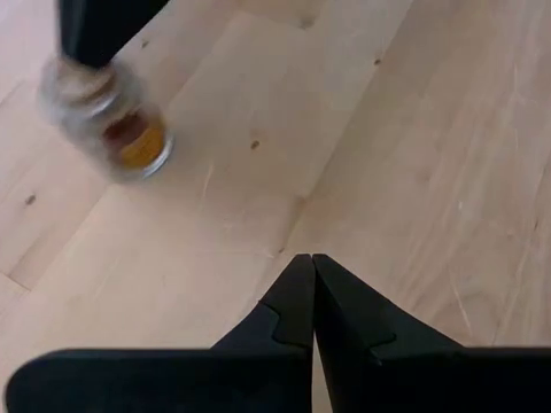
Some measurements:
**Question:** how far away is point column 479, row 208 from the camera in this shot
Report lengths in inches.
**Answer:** 6.7 inches

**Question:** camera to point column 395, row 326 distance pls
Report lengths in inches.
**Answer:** 2.5 inches

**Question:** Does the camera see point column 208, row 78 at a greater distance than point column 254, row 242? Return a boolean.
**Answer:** true

